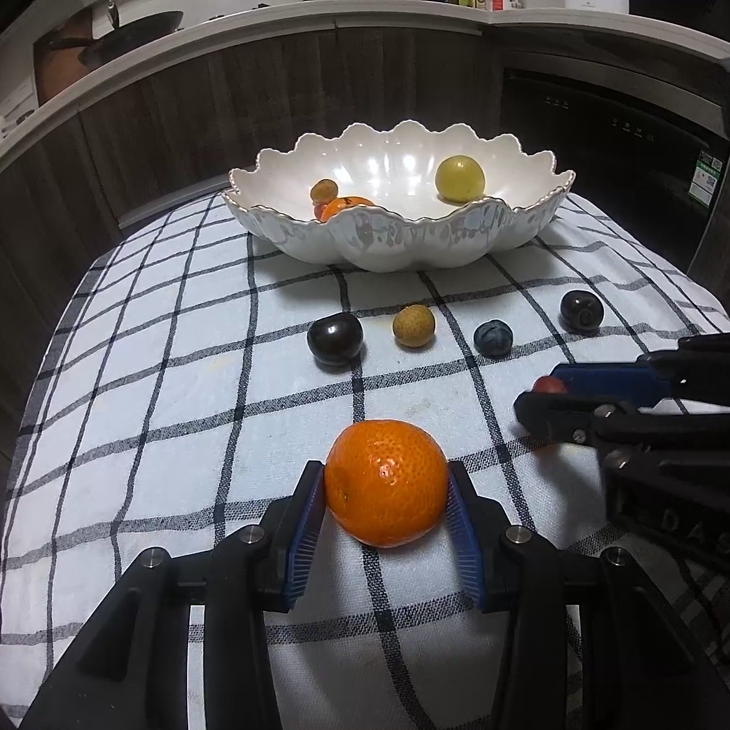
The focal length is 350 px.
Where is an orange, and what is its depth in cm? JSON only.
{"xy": [386, 470], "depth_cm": 10.0}
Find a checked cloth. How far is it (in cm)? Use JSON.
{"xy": [180, 406], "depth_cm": 16.8}
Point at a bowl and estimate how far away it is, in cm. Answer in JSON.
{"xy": [411, 229], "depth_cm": 16.4}
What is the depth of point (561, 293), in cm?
21.2
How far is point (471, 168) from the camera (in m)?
0.265
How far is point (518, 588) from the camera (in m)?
0.061
